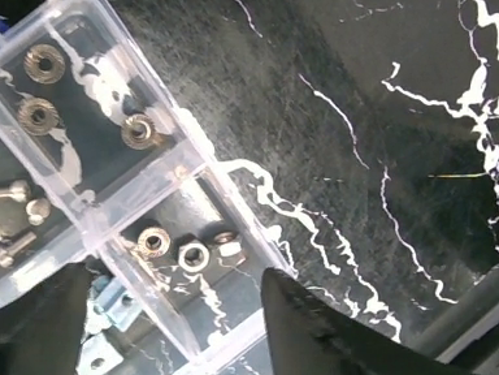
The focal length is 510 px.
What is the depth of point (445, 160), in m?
0.234
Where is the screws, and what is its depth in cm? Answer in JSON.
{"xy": [20, 245], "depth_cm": 19.9}
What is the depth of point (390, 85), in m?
0.217
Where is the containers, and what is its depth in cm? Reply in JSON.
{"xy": [89, 176], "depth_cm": 20.0}
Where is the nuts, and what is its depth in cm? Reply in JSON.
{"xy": [39, 63], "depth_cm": 18.3}
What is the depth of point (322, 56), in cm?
20.7
